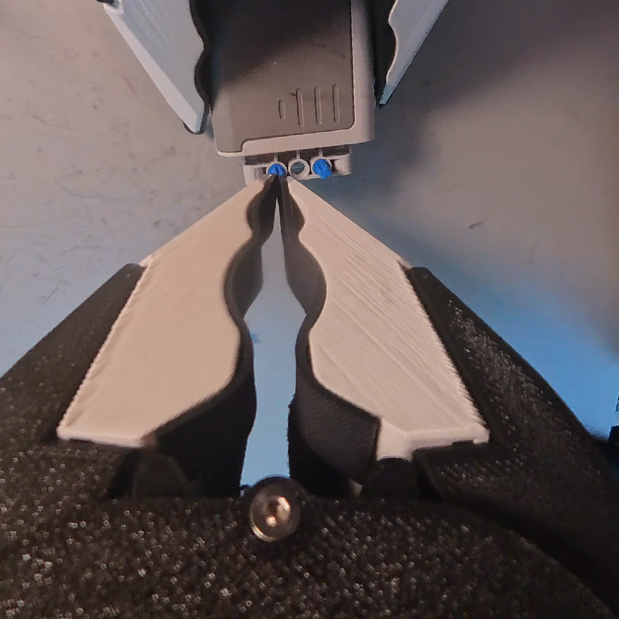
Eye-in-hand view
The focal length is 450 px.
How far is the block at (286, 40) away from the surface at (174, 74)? 3.8 cm.
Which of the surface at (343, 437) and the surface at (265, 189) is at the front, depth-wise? The surface at (343, 437).
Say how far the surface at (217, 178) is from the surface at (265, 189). 6.4 cm.
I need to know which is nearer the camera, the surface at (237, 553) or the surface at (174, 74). The surface at (237, 553).
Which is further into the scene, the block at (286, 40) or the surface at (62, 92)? The surface at (62, 92).
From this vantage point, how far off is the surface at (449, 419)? 7.2 cm.
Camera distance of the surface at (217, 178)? 17.7 cm.
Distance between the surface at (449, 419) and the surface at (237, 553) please 3.5 cm.
